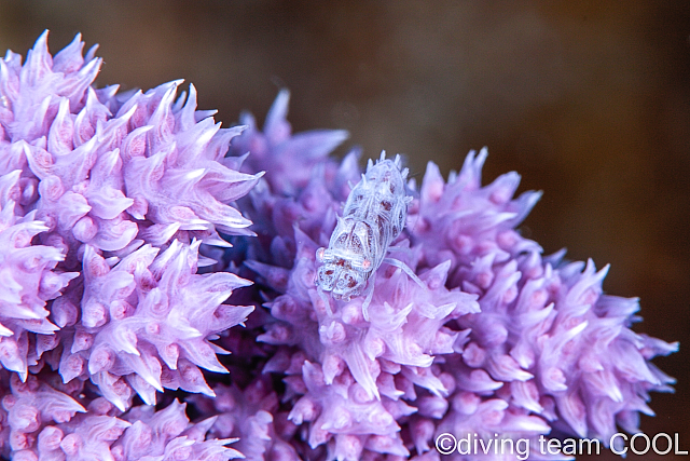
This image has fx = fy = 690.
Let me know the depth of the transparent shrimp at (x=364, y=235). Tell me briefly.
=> Depth: 0.044 m.
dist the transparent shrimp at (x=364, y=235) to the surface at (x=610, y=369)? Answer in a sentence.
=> They're about 0.021 m apart.
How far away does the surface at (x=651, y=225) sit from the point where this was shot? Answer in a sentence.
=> The camera is 0.060 m from the surface at (x=651, y=225).
